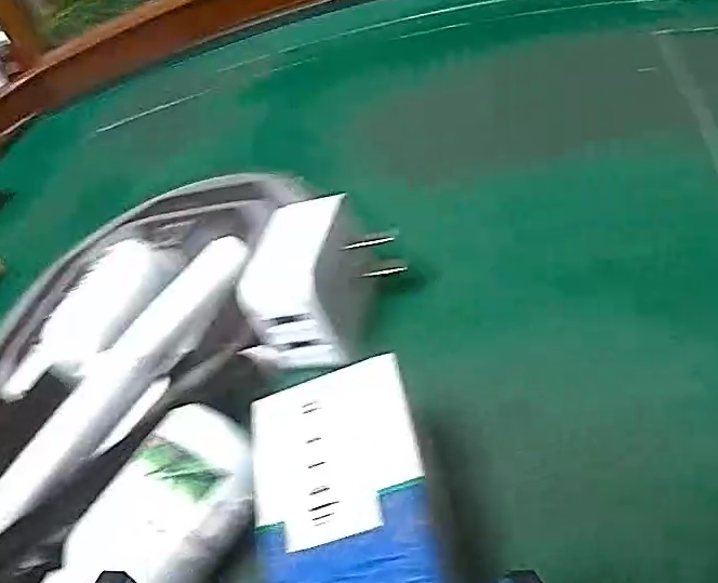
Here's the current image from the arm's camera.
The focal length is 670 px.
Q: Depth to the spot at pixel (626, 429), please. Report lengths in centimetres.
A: 15.6 centimetres
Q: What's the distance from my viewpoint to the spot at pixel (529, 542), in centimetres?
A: 14.2 centimetres
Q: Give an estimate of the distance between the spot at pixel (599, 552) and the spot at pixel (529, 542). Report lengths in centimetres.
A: 1.7 centimetres
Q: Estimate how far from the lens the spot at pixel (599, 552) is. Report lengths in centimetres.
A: 13.4 centimetres
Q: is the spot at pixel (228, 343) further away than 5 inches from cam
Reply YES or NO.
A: YES
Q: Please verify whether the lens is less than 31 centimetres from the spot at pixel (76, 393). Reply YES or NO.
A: YES
